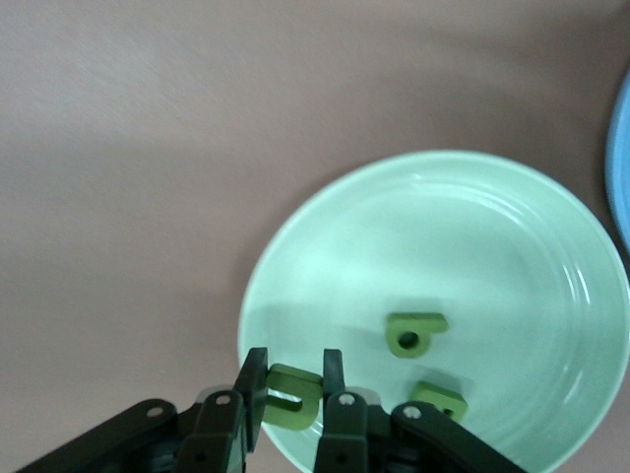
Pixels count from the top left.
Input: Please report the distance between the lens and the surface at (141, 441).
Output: Roughly 9.9 centimetres from the viewpoint.
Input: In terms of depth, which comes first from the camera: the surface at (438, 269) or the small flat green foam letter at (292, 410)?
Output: the small flat green foam letter at (292, 410)
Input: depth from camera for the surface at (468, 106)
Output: 19.5 centimetres from the camera.
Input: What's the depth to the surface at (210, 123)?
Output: 19.7 centimetres.
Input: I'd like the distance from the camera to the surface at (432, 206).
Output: Maybe 19.8 centimetres.
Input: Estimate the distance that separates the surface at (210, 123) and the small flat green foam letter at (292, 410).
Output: Just about 14.3 centimetres.
